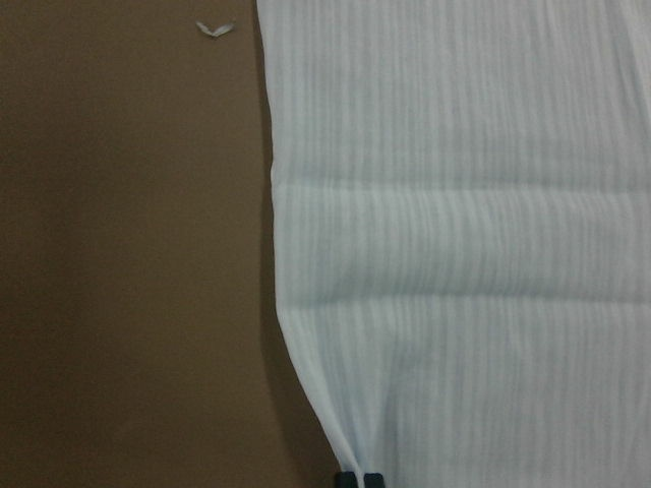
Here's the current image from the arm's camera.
From the viewpoint of this photo, the surface at (551, 287) is 0.172 metres away.
The z-distance from the camera to the surface at (63, 178) is 0.165 metres.
In the real scene, the surface at (86, 234) and the surface at (551, 287) are separated by 0.166 metres, point to point.
From the lens, the surface at (19, 111) is about 0.167 metres away.
